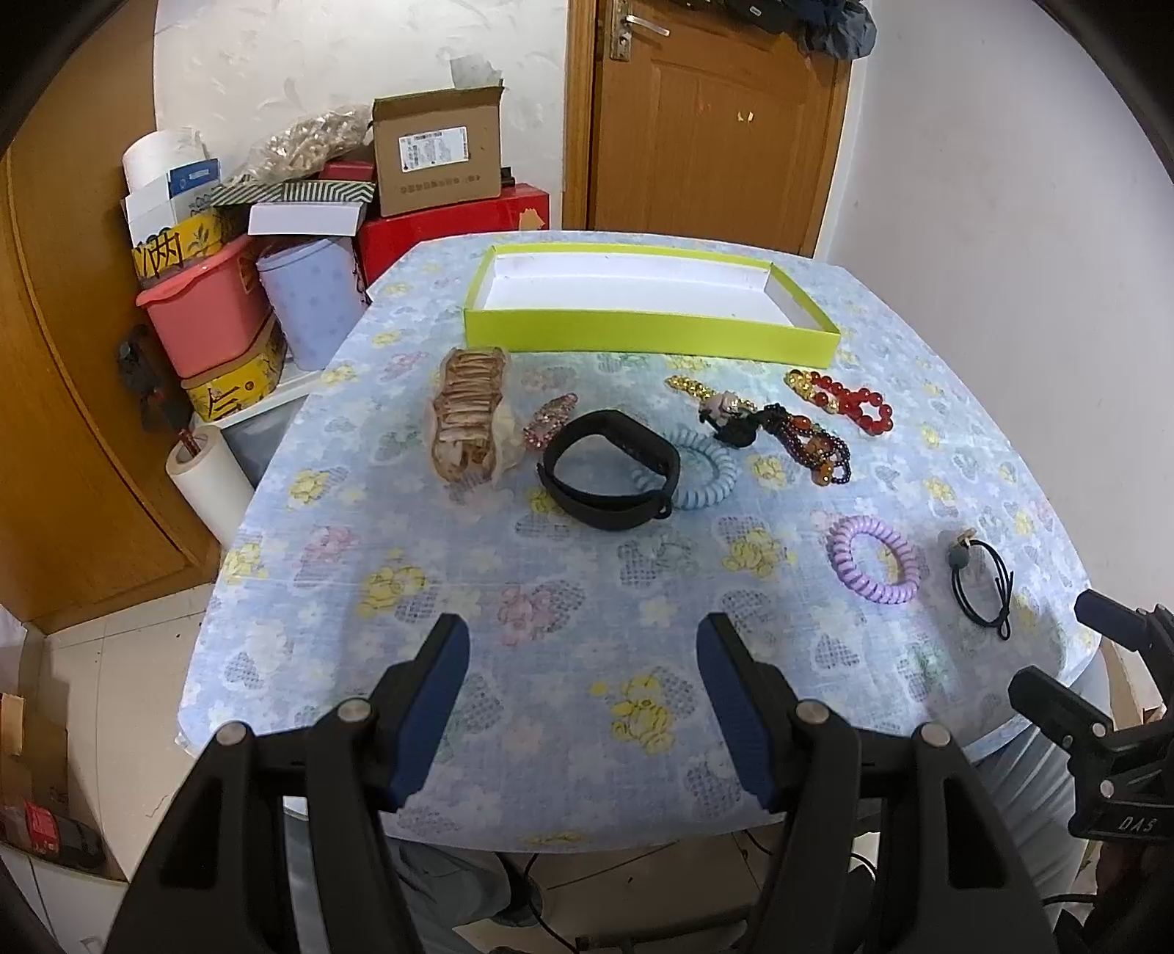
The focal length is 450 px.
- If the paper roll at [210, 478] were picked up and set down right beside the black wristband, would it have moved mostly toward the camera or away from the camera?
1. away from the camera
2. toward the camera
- 2
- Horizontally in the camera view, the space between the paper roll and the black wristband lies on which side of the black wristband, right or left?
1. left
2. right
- 1
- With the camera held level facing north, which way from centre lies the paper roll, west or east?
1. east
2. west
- 2
